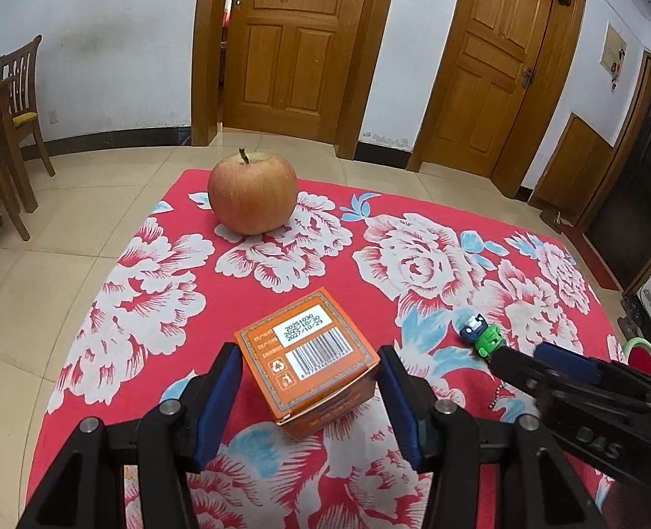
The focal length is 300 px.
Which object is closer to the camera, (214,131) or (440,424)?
(440,424)

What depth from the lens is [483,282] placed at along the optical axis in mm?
245

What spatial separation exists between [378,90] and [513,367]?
1.655 metres

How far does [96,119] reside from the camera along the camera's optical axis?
1274mm

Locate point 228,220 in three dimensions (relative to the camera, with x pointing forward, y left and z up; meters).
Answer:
(0.209, 0.071, 0.033)

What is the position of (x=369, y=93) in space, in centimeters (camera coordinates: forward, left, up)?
(142.9, -25.0, 95.0)

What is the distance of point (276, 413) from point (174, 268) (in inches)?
5.77

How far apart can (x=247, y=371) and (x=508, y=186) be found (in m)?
2.400

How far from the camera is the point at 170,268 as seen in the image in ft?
0.632

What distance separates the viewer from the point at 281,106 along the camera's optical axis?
1691 millimetres

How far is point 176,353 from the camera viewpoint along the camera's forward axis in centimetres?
14.9

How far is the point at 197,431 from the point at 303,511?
0.269 ft

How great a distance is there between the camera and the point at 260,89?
5.312 ft

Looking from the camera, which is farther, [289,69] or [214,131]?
[214,131]

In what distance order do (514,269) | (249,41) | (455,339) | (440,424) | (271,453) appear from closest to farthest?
(440,424), (271,453), (455,339), (514,269), (249,41)

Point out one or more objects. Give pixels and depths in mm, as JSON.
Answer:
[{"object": "small orange cardboard box", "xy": [309, 357], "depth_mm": 105}]

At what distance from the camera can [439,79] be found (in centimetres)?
136.5

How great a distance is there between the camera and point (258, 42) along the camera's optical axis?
140.0 cm
